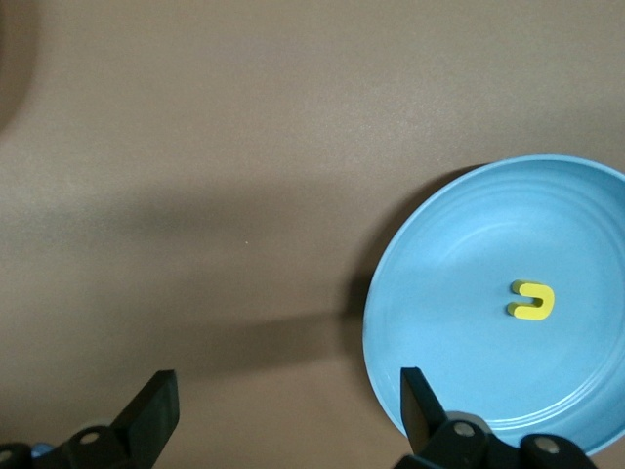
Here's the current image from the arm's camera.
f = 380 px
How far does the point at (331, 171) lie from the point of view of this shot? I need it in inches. 8.9 in
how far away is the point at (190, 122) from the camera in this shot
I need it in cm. 22.0 cm
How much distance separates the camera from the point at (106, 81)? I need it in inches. 8.5 in
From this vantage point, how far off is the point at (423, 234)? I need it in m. 0.224 m
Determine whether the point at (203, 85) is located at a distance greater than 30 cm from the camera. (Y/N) N
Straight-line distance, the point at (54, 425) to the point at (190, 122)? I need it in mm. 218 mm
